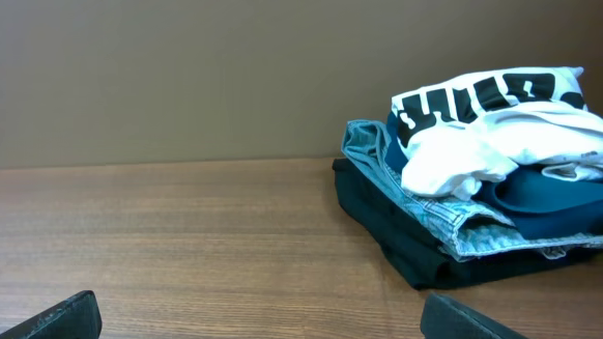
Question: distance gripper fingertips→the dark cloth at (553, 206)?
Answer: Around 0.299 m, I'd say.

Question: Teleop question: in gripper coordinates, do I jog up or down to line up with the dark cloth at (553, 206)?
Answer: It's down in the gripper's frame.

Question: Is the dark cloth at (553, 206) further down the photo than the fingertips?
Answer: No.

